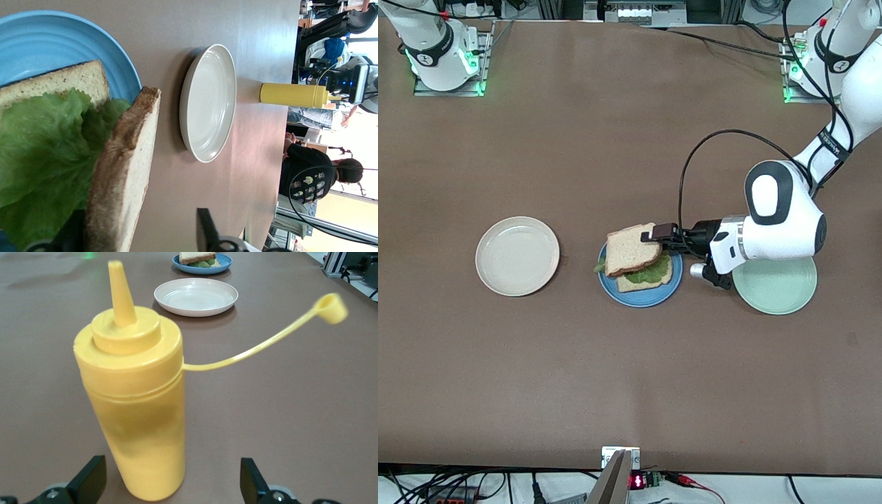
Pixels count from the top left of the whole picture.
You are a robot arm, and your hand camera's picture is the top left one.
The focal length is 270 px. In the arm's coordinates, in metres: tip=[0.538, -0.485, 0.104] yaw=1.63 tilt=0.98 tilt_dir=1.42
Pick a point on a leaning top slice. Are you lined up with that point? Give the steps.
Leaning top slice: at (117, 193)
Going straight down, the gripper lands at: (77, 192)
Offset right in the image ≈ -0.031 m, ignoring height (the point only appears right of the landing spot because of the viewpoint)
Offset up in the image ≈ 0.038 m
Image right, in the arm's axes = (cos(yaw), sin(yaw)) = (cos(1.63), sin(1.63)) = (-0.059, 0.998)
Image up, in the arm's axes = (-sin(yaw), cos(yaw)) = (-0.998, -0.059)
Move = offset right · image right + offset up · image up = -0.031 · (-0.059, 0.998) + 0.038 · (-0.998, -0.059) = (-0.036, -0.033) m
Goal = tip + move = (0.538, -0.485) + (-0.036, -0.033) = (0.502, -0.518) m
Distance to move = √((-0.036)² + (-0.033)²) = 0.049 m
Lined up (within 0.02 m)? 0.049 ≥ 0.02, so no
